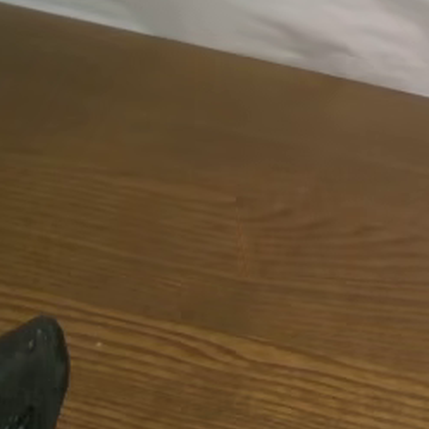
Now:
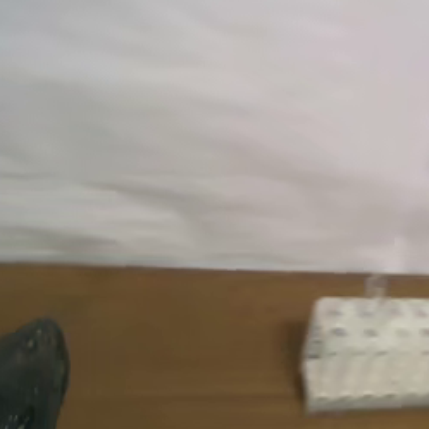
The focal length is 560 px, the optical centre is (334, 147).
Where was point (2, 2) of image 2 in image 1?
out of view
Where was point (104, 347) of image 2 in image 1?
[344, 127]
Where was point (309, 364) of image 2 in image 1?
out of view
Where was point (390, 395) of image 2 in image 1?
out of view
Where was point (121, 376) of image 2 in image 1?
[363, 148]
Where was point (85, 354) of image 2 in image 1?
[328, 127]
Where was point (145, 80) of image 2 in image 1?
out of view
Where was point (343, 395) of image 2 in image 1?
out of view
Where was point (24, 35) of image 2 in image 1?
out of view
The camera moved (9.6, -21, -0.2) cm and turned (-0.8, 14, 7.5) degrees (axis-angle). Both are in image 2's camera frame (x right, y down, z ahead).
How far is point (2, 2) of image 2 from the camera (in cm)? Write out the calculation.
In image 1: out of view, so can't triangulate
Depth ≈ 46.3 cm
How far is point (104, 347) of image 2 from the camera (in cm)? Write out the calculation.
In image 1: (344, 127)
Lens distortion: small
Corrected for the turn = (344, 127) rotated by (0.8, -14, -7.5) degrees = (202, 126)
Parallax in y = 126 − 347 = -221 px
Pixels from centre = 126 − 147 = -21 px
Depth = (focal length × move down − pixels from centre × move ahead) / parallax = (560 × (-21) − (-21) × (-0.2)) / (-221) = (-11760 − 4.2) / (-221) = -11764.2 / (-221) = 53.2 cm
